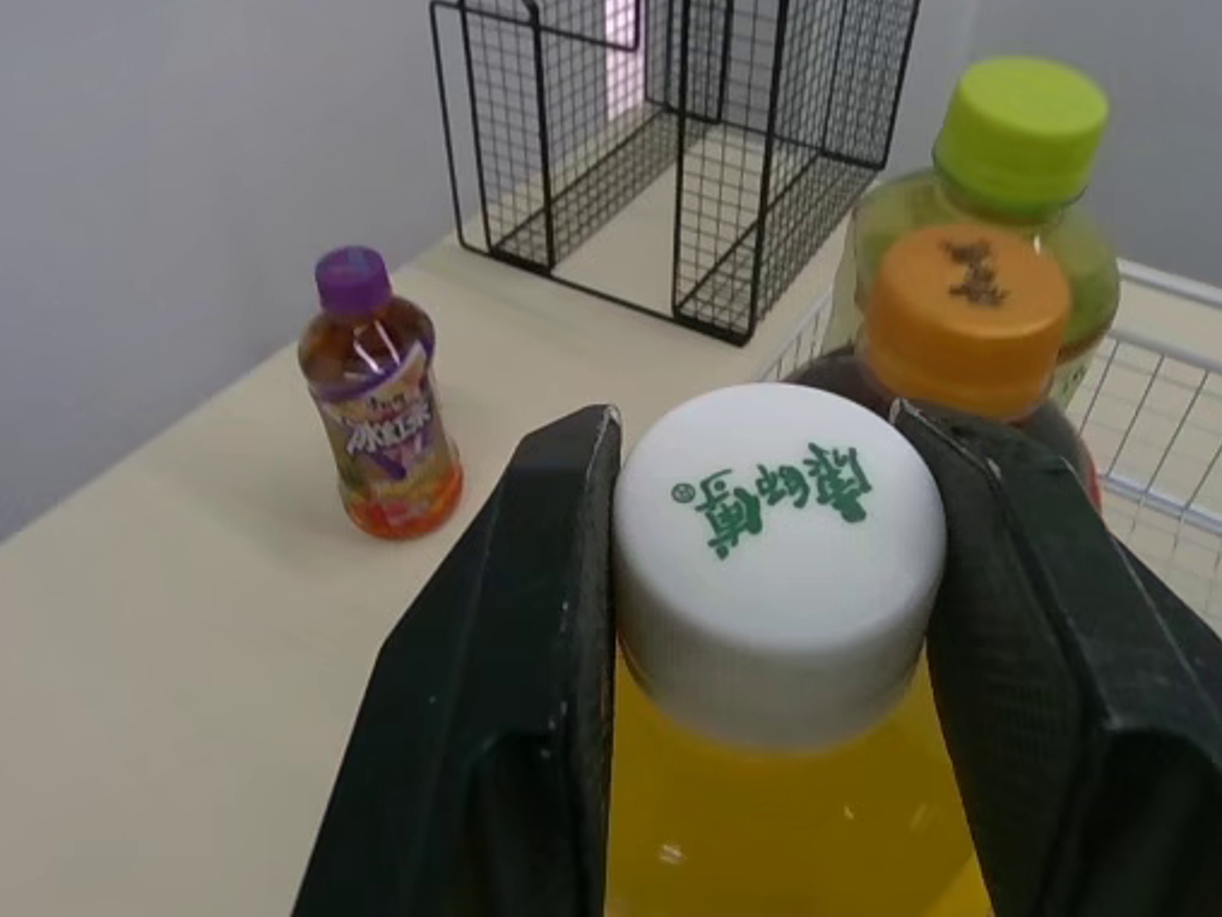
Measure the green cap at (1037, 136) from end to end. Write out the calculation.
Real size ≈ 2.9 cm
Edge pixels: (948, 107), (1092, 155)
Apparent size = sqrt((1092 - 948)^2 + (155 - 107)^2) = 152 px
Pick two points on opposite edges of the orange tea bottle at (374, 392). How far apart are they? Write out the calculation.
Real size ≈ 5.0 cm
Edge pixels: (317, 403), (431, 382)
Apparent size = sqrt((431 - 317)^2 + (403 - 382)^2) = 116 px
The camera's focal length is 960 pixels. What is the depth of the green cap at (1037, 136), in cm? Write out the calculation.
Depth = focal length * real size / apparent size = 960 * 2.9 / 152 = 18.3 cm
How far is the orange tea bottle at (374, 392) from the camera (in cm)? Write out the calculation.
Depth = focal length * real size / apparent size = 960 * 5.0 / 116 = 41.4 cm
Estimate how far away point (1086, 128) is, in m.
0.181
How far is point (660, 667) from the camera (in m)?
0.084
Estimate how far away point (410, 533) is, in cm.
47.8
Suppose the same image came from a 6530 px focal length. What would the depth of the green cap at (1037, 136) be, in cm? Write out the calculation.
Depth = focal length * real size / apparent size = 6530 * 2.9 / 152 = 124.6 cm
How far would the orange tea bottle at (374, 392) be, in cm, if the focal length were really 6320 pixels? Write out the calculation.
Depth = focal length * real size / apparent size = 6320 * 5.0 / 116 = 272.4 cm
